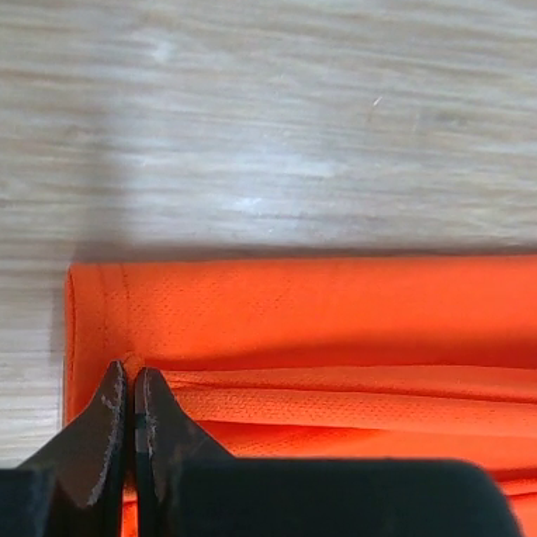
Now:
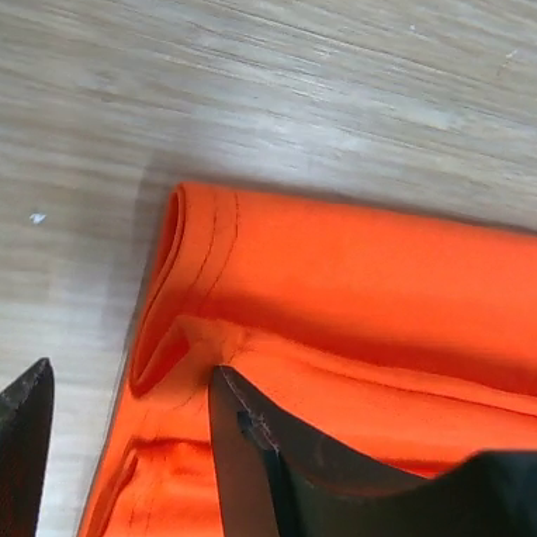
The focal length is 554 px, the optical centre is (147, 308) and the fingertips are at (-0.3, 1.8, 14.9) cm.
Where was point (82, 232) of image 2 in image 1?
[4, 326]
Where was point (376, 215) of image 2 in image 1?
[267, 263]
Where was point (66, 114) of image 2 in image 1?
out of view
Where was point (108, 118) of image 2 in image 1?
[8, 221]
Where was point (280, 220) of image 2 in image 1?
[170, 282]
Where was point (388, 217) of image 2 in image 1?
[281, 263]
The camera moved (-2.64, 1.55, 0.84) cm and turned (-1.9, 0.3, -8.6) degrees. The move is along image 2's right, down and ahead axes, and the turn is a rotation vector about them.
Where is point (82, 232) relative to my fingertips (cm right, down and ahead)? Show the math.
Same point in image 1: (4, 326)
Lens distortion: small
Corrected for the turn = (4, 326) rotated by (1.9, -0.3, 8.6) degrees = (1, 286)
Parallax in x = 1 - 82 = -81 px
Pixels from centre = 1 - 147 = -146 px
Depth = (focal length × move right - pixels from centre × move ahead) / parallax = (554 × (-2.64) - (-146) × 0.84) / (-81) = (-1462.56 - (-122.64)) / (-81) = -1339.92 / (-81) = 16.5 cm
Right of the camera = (x - centre x) × depth / focal length = (82 - 147) × 16.5 / 554 = -1.9 cm
Down from the camera = (y - centre y) × depth / focal length = (232 - 308) × 16.5 / 554 = -2.3 cm
From the fingertips = (right, down, depth) - fingertips = (-1.9, -2.3, 16.5) - (-0.3, 1.8, 14.9) = (-1.6, -4.1, 1.6) cm
If I closed now, would that point be between the fingertips? no
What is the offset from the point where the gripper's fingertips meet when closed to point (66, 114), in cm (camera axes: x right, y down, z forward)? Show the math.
Same point in image 1: out of view, so can't triangulate
Depth by eye ≈ 14.8 cm
Right of the camera = (x - centre x) × depth / focal length = (66 - 147) × 14.8 / 554 = -2.2 cm
Down from the camera = (y - centre y) × depth / focal length = (114 - 308) × 14.8 / 554 = -5.2 cm
From the fingertips = (right, down, depth) - fingertips = (-2.2, -5.2, 14.8) - (-0.3, 1.8, 14.9) = (-1.9, -7.0, -0.1) cm
If I closed now, would that point be between the fingertips? no
